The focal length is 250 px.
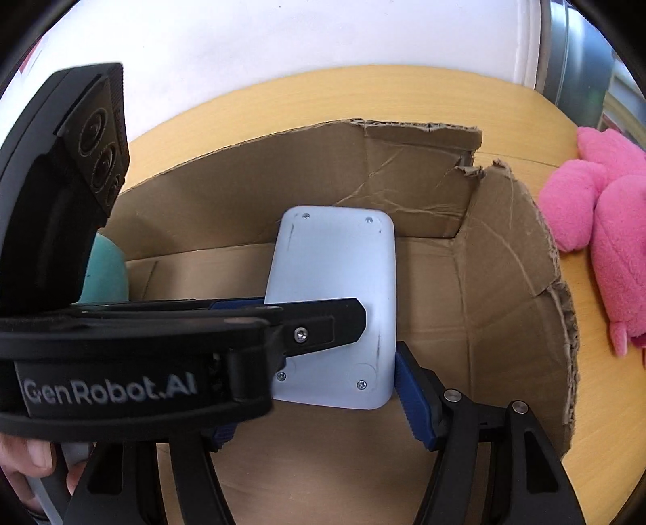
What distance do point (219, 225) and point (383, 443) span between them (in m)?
0.172

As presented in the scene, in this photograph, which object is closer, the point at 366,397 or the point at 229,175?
the point at 366,397

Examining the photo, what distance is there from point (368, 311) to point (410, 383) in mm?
37

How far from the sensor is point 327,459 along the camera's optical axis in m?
0.114

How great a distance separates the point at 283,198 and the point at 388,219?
2.39 inches

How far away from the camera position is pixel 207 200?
0.139 metres

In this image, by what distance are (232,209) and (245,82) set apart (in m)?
0.522

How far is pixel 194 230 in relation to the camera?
165 millimetres

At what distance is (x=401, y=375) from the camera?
9.4 centimetres

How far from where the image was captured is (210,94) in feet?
1.452

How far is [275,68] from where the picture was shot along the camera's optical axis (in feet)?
1.324

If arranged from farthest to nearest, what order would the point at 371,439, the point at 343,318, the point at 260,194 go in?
1. the point at 260,194
2. the point at 371,439
3. the point at 343,318

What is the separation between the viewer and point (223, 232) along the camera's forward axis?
165mm

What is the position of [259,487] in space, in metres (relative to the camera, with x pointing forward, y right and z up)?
(0.109, -0.039, -0.127)

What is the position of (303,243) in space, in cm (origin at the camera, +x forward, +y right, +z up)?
(12.3, -1.0, 1.8)

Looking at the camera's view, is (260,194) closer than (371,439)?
No

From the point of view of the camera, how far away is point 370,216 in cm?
12.6

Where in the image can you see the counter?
[525,121]
